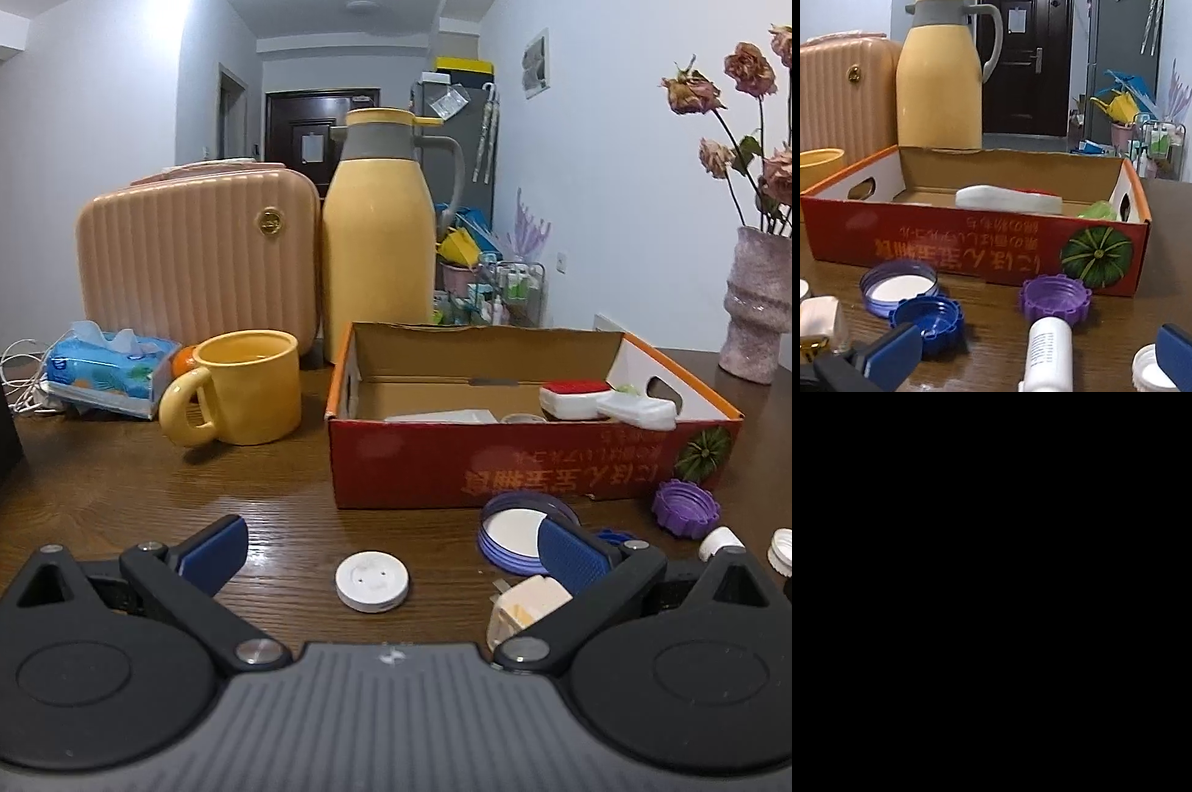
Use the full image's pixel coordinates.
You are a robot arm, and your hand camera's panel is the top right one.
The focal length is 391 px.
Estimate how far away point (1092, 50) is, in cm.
278.4
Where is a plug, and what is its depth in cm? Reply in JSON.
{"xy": [815, 318], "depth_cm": 21.6}
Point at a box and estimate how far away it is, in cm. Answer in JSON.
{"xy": [986, 245], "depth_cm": 32.0}
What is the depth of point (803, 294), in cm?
28.6
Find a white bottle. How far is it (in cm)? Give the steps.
Position in the image: (1049, 363)
Endpoints: (1023, 375), (1072, 376)
Span in the image = √((1072 − 1023)² + (376 − 375)²) = 49 px
Real span ≈ 2.8 cm
Distance = focal length × real span ÷ span in the image = 391 × 2.8 ÷ 49 = 22.3 cm
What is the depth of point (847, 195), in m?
0.410
